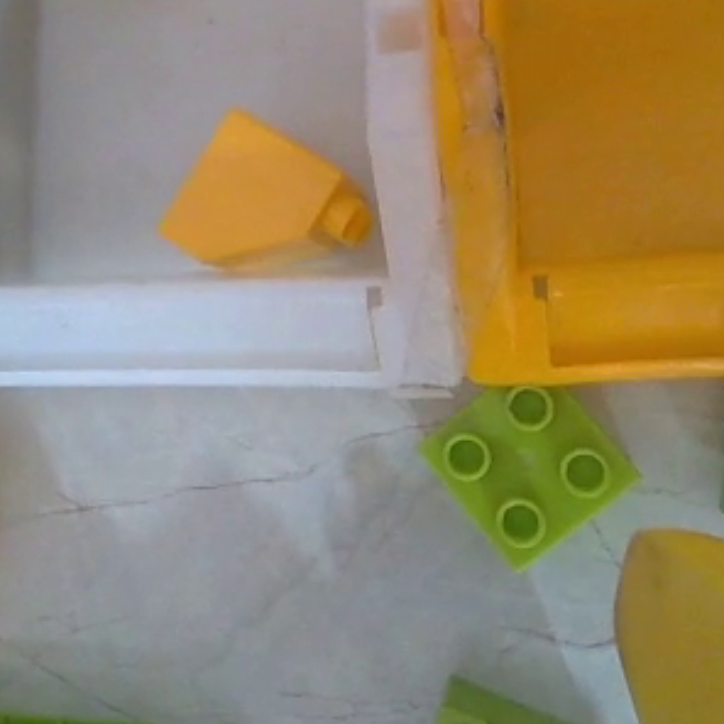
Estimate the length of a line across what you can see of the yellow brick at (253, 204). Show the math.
Physical span: about 3.4 cm
Endpoints: (193, 168), (329, 250)
Span in pixels = sqrt((329 - 193)^2 + (250 - 168)^2) = 159 px
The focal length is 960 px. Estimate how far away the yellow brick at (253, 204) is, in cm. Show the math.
Depth = focal length * physical span / span in pixels = 960 * 3.4 / 159 = 20.5 cm
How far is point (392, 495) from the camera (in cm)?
21.8
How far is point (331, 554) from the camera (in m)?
0.220
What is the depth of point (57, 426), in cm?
24.4
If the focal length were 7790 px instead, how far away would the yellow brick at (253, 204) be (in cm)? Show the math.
Depth = focal length * physical span / span in pixels = 7790 * 3.4 / 159 = 166.6 cm
